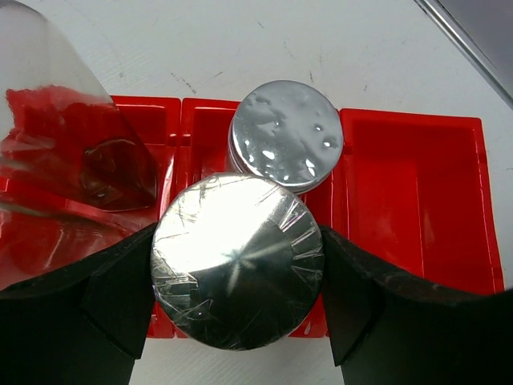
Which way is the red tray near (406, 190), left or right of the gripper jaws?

right

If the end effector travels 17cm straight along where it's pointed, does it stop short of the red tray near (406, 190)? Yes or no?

no

